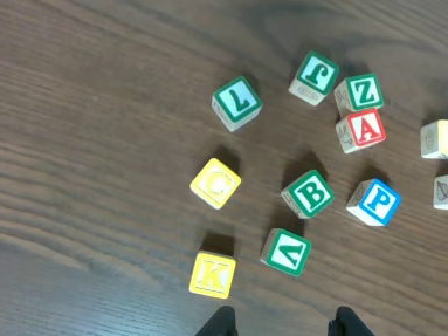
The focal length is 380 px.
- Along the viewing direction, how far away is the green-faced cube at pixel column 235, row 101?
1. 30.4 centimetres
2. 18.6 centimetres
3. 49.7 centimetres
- 1.
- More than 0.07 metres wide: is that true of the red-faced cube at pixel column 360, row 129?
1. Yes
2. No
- 2.
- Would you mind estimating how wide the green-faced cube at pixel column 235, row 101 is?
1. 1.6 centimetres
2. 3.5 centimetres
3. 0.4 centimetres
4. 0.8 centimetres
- 2.
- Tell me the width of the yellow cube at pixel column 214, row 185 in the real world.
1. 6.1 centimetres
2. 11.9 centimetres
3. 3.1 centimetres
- 3.
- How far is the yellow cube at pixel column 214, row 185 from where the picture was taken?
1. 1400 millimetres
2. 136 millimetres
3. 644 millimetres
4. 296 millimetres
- 4.
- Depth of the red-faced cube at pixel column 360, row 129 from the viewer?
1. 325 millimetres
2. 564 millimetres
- 1.
